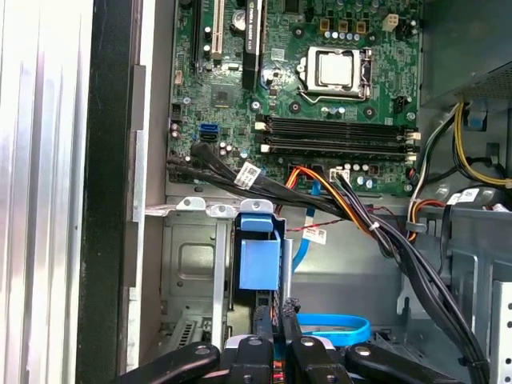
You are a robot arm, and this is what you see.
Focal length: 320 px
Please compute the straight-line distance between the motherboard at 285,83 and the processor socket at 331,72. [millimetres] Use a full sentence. The distance separating the motherboard at 285,83 and the processor socket at 331,72 is roughly 46mm.
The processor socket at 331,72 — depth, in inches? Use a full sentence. In this image, the depth of the processor socket at 331,72 is roughly 12.1in.
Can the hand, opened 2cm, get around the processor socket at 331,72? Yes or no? no
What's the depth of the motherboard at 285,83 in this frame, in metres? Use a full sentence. The motherboard at 285,83 lies at roughly 0.309m from the camera.
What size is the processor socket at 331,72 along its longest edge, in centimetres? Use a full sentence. The maximum extent of the processor socket at 331,72 is roughly 7.3cm.
